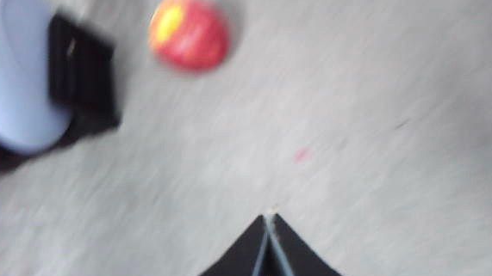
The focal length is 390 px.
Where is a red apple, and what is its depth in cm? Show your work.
Location: (188, 30)
Opposite edges: (153, 14), (228, 51)
Size in pixels = √((228 - 153)² + (51 - 14)²) = 84 px
Real size ≈ 7.8 cm
Depth = focal length × real size / size in pixels = 390 × 7.8 / 84 = 36.2 cm
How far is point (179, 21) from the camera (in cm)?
36.0
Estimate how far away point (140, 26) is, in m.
0.474
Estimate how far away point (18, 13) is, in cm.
35.6
